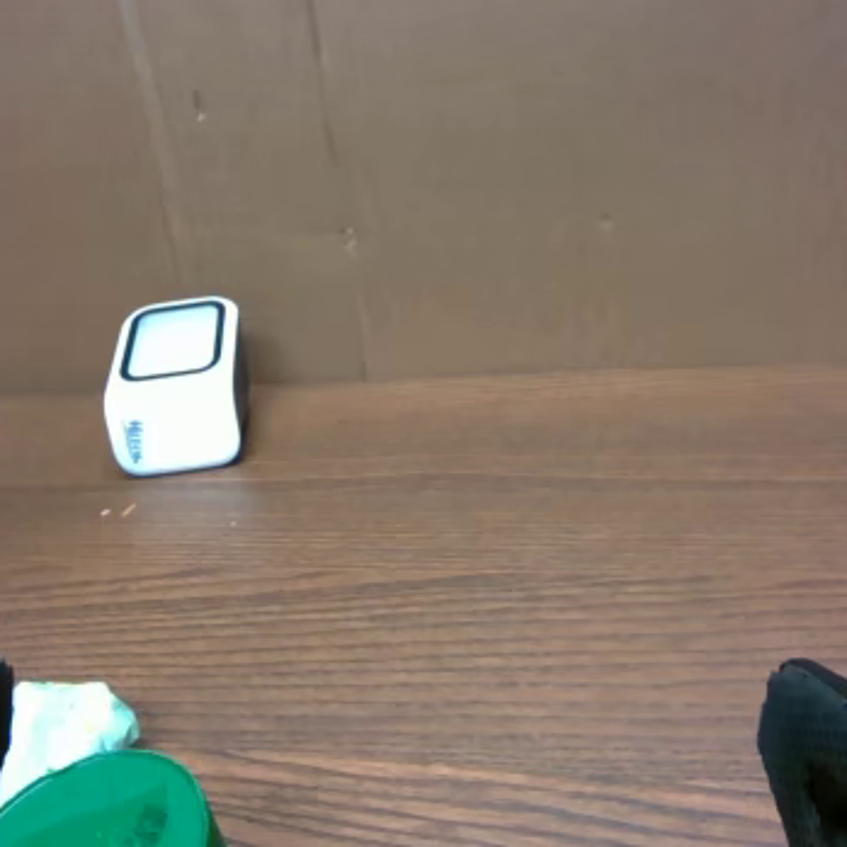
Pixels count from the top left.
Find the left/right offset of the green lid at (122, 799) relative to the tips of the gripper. left by 2.8 inches
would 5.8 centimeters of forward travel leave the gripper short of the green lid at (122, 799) yes
